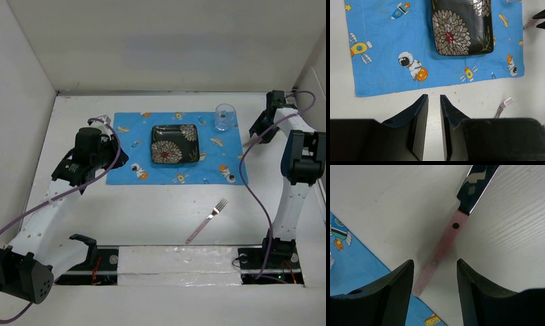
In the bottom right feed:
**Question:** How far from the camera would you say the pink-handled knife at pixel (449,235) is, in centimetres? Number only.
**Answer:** 14.8

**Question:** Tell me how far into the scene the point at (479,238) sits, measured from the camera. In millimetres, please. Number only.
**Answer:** 146

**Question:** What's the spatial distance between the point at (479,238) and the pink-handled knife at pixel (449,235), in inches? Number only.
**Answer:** 1.1

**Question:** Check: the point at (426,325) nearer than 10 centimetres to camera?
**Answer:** no

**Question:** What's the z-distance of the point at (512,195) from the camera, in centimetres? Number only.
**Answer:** 12.4

